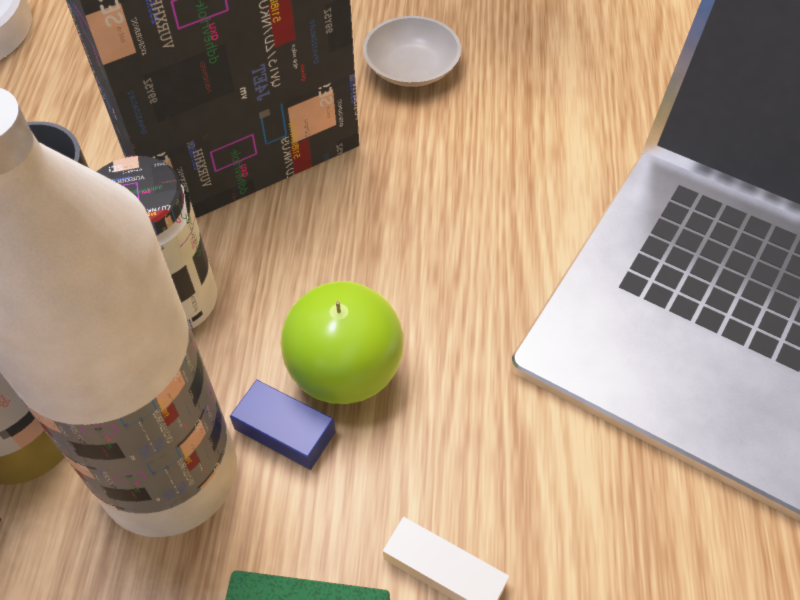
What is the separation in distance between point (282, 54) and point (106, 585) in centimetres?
35.9

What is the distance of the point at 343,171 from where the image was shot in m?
0.718

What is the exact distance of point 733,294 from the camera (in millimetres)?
636

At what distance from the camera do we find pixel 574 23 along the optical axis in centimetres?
81.5

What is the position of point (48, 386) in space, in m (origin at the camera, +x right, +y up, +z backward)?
(-0.153, -0.038, -0.394)

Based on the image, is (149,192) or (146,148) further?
(146,148)

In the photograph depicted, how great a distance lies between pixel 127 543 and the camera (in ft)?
1.808

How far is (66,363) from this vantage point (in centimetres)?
37.9

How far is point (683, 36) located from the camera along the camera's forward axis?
80.4cm

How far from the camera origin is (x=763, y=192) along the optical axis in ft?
2.228

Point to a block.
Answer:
(443, 564)

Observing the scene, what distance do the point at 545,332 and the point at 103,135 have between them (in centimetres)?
39.6

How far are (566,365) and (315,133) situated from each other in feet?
0.856

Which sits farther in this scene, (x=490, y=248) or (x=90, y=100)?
(x=90, y=100)

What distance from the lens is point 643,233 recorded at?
0.666m

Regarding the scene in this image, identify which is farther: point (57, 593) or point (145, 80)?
point (145, 80)

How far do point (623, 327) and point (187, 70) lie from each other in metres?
0.337

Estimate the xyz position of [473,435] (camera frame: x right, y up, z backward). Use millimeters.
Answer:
(48, -88, -590)
